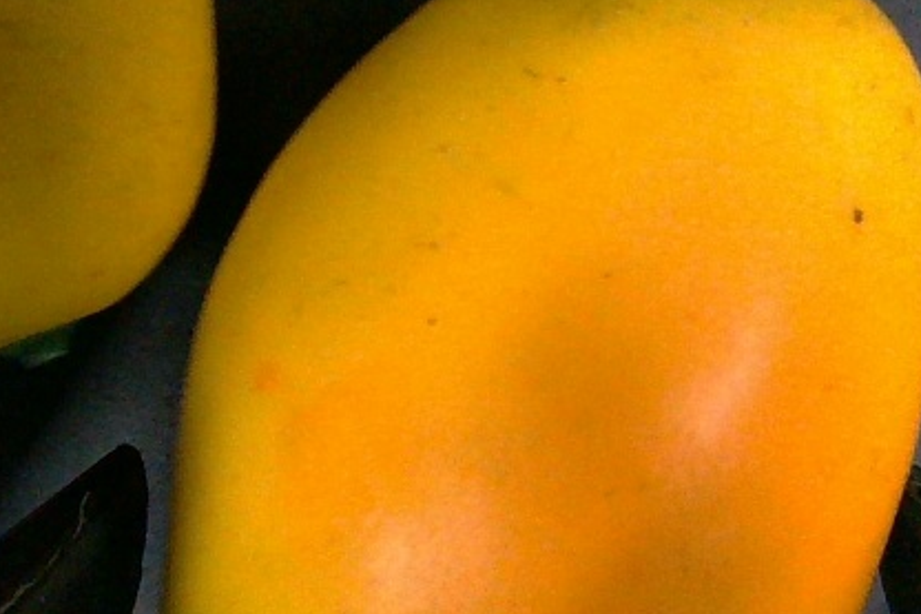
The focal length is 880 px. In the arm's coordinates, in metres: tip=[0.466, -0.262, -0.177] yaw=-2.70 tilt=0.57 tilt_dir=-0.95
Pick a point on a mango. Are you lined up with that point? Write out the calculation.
Mango: pixel (567, 389)
Where the gripper would land: (504, 485)
Offset right in the picture ≈ 0.005 m
Offset up in the picture ≈ 0.014 m
Picture right, in the arm's axes = (cos(yaw), sin(yaw)) = (cos(-2.70), sin(-2.70)) = (-0.904, -0.427)
Picture up, in the arm's axes = (-sin(yaw), cos(yaw)) = (0.427, -0.904)
Move = offset right * picture right + offset up * picture up = 0.005 * (-0.904, -0.427) + 0.014 * (0.427, -0.904) = (0.001, -0.015) m
New position = tip + move = (0.466, -0.262) + (0.001, -0.015) = (0.467, -0.277) m
Distance to move = sqrt(0.001^2 + (-0.015)^2) = 0.015 m
Lined up (within 0.02 m)? 0.015 < 0.02, so yes
